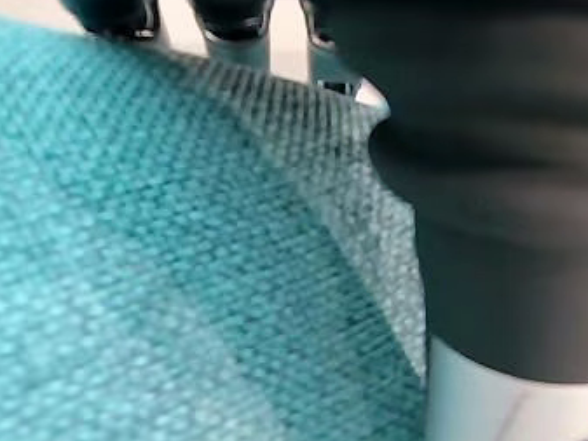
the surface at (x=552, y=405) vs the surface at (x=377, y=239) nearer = the surface at (x=552, y=405)
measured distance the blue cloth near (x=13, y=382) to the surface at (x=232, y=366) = 31 mm
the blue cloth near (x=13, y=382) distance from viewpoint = 74 mm
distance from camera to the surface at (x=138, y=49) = 100 mm
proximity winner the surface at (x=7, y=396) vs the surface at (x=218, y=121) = the surface at (x=7, y=396)
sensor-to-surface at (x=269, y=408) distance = 82 mm
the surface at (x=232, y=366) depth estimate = 83 mm
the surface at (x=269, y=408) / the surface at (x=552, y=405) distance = 42 mm
